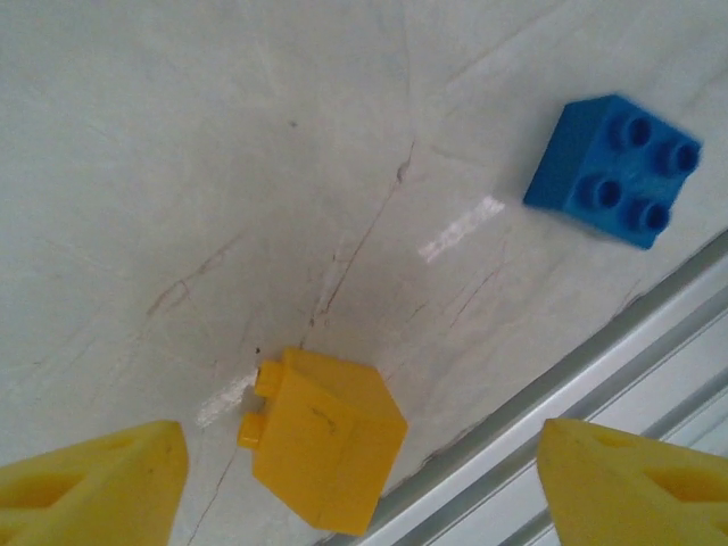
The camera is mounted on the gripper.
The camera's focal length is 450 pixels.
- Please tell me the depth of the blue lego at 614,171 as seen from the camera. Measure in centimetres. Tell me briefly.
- Roughly 11.4 cm.
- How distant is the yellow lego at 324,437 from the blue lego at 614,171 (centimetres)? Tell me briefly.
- Looks like 9.9 cm.
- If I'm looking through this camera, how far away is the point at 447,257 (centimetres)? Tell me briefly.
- Close to 13.0 cm.
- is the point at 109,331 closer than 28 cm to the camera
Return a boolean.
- true
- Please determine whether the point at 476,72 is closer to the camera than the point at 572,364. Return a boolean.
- true
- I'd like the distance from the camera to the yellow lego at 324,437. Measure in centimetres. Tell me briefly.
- Roughly 10.6 cm.
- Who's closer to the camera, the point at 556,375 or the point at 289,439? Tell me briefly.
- The point at 289,439, I think.
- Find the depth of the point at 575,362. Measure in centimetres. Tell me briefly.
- It's about 14.7 cm away.
